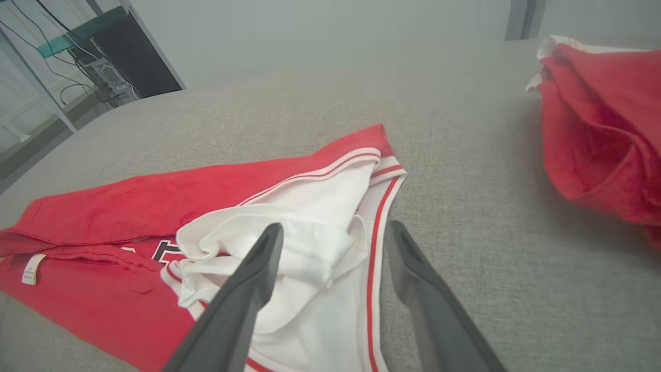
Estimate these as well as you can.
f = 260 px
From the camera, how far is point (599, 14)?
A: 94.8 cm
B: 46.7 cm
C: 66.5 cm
B: 46.7 cm
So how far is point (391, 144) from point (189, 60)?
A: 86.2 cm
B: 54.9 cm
A: 86.2 cm
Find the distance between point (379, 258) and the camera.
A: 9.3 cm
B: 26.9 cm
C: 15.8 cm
C: 15.8 cm
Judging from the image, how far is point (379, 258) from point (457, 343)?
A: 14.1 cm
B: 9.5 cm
B: 9.5 cm
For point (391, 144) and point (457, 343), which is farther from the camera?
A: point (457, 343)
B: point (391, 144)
B: point (391, 144)
